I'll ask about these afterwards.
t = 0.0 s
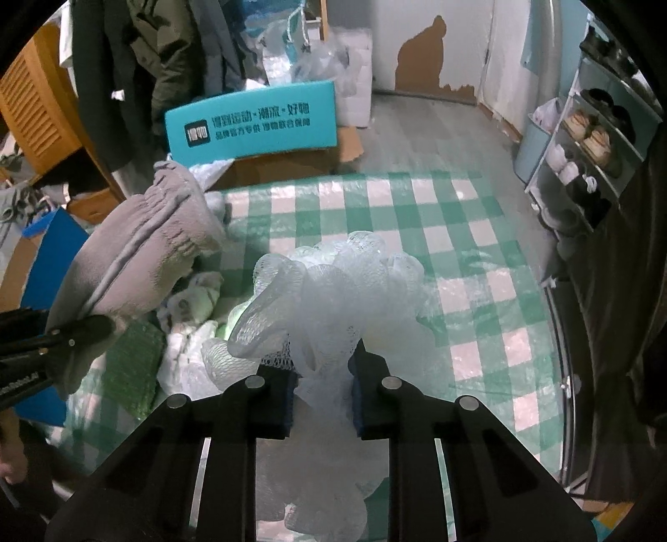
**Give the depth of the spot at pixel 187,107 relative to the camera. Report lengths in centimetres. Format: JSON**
{"value_cm": 37.1}

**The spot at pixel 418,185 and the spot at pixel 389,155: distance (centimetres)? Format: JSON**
{"value_cm": 72.1}

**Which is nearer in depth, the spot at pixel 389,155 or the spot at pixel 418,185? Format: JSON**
{"value": "spot at pixel 418,185"}

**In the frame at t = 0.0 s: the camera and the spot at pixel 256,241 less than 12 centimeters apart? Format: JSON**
{"value": false}

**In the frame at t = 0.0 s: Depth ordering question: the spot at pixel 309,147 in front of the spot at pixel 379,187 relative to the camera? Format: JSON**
{"value": false}

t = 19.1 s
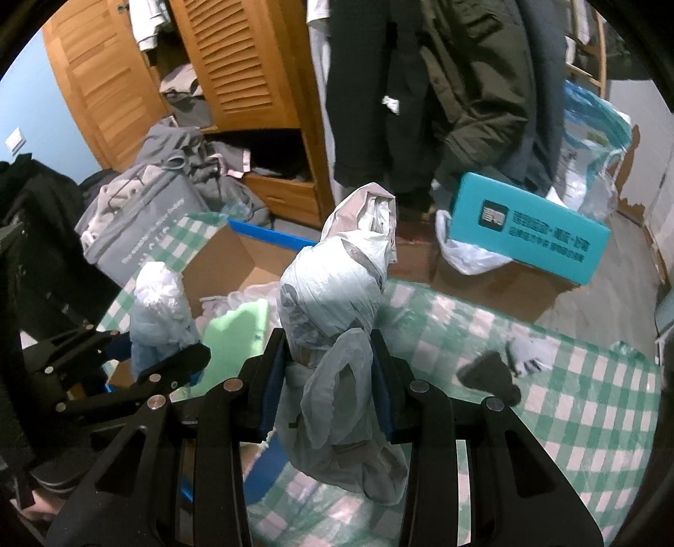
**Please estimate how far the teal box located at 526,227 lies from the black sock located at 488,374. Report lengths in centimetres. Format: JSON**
{"value_cm": 29.3}

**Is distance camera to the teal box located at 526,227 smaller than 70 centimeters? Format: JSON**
{"value": true}

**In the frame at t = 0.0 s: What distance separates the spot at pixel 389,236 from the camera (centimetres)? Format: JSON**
{"value_cm": 28.3}

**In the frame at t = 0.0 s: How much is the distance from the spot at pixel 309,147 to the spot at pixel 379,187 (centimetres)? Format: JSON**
{"value_cm": 22.6}

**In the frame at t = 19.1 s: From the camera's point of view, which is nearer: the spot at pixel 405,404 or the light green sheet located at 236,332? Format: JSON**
{"value": "spot at pixel 405,404"}

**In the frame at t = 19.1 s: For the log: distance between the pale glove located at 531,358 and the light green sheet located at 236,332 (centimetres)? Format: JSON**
{"value_cm": 32.5}

